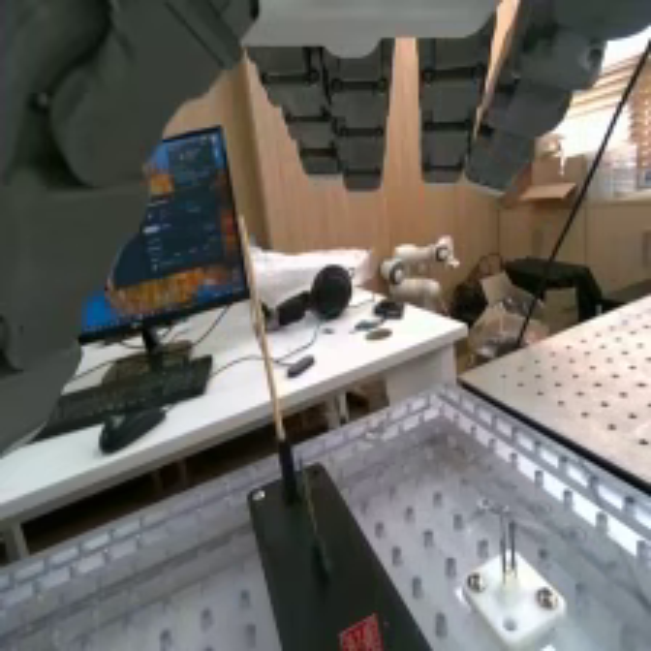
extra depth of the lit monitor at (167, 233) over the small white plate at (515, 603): 0.7 m.
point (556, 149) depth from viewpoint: 2.9 m.
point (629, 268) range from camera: 2.4 m.
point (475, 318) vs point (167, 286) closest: Point (167, 286).
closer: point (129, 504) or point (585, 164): Point (129, 504).
